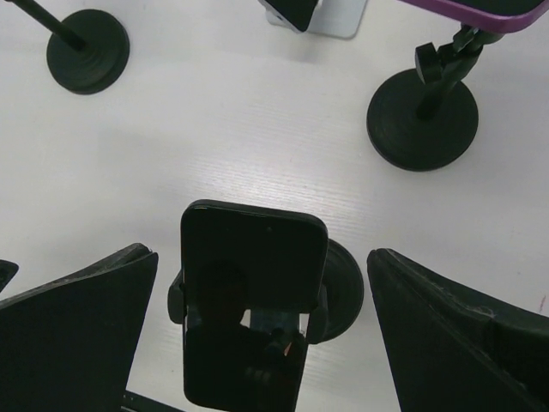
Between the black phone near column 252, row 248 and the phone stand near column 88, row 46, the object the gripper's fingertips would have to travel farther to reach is the phone stand.
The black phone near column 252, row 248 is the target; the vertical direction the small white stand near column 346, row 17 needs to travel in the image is down.
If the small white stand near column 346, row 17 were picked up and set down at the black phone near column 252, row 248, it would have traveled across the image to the left.
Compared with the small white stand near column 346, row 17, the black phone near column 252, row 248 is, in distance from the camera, closer.
